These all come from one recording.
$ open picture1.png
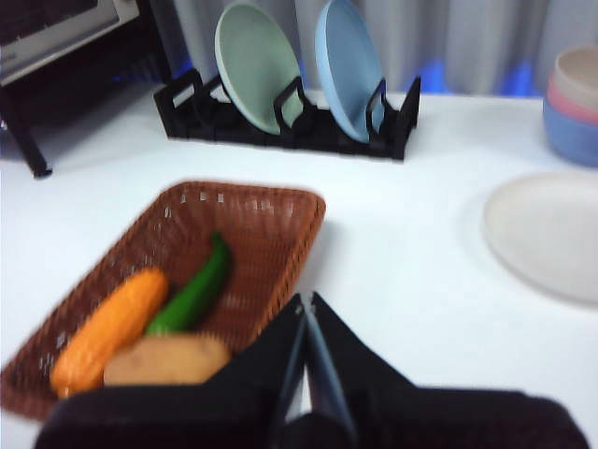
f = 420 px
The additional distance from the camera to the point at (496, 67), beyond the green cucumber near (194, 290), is 0.31 meters.
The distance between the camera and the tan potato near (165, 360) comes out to 0.30 meters.
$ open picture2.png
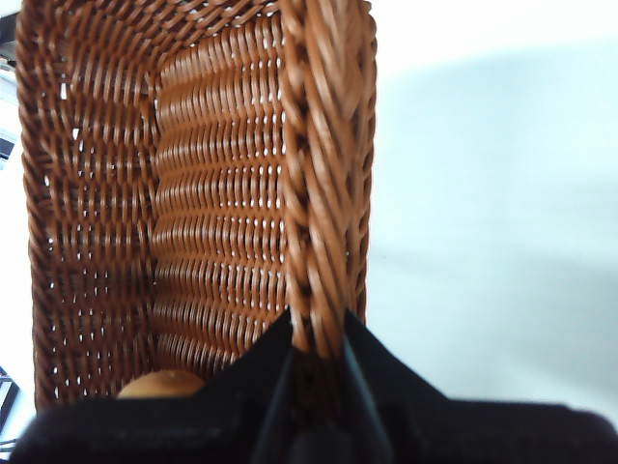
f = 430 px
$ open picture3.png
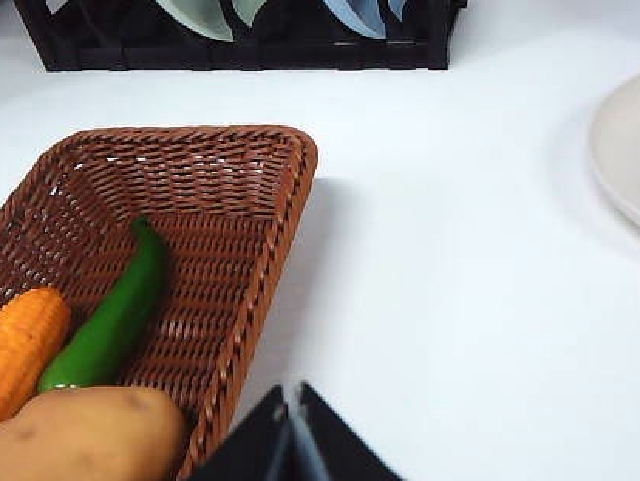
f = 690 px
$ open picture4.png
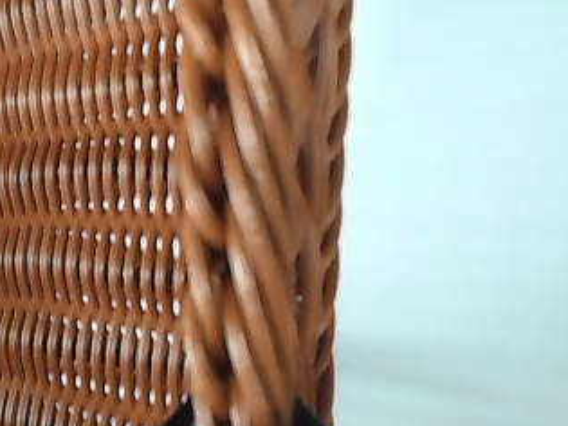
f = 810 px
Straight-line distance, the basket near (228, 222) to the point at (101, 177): 0.10 meters.
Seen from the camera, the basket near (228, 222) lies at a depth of 0.11 meters.
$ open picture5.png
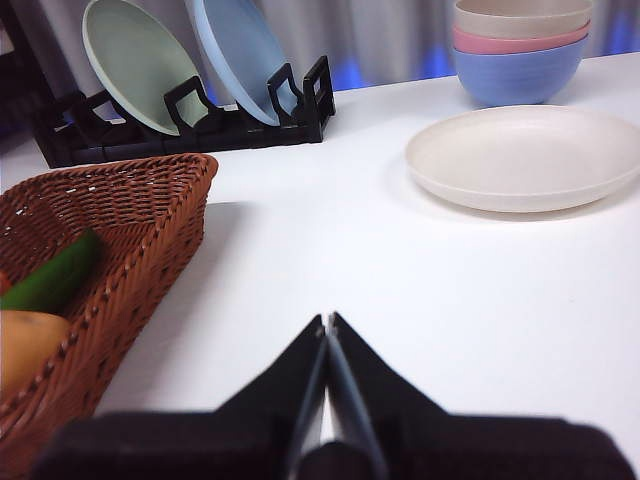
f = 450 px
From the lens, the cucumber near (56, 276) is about 0.31 meters away.
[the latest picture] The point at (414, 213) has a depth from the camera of 0.39 meters.
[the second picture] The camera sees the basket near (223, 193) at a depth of 0.21 meters.
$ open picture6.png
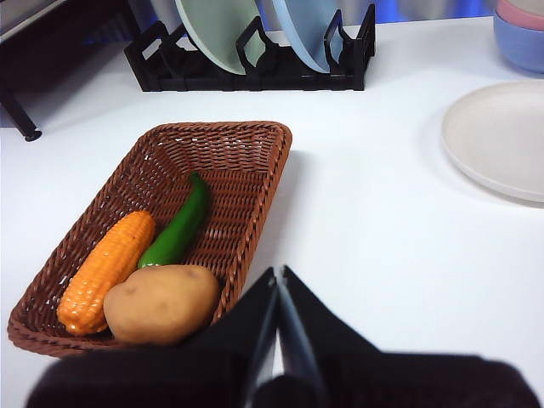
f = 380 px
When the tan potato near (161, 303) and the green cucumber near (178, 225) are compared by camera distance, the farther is the green cucumber.
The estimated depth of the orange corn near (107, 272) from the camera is 0.34 meters.
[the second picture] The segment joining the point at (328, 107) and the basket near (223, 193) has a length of 0.11 meters.
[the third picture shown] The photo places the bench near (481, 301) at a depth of 0.41 meters.
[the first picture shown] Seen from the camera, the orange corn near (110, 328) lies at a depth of 0.35 meters.
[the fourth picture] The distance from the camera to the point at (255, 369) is 0.11 meters.
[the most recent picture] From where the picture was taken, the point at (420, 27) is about 0.68 meters away.
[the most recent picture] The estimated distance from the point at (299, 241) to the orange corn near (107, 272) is 0.18 meters.
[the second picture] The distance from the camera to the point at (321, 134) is 0.10 meters.
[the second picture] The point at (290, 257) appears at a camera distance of 0.11 meters.
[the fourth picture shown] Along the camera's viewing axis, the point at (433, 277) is 0.33 meters out.
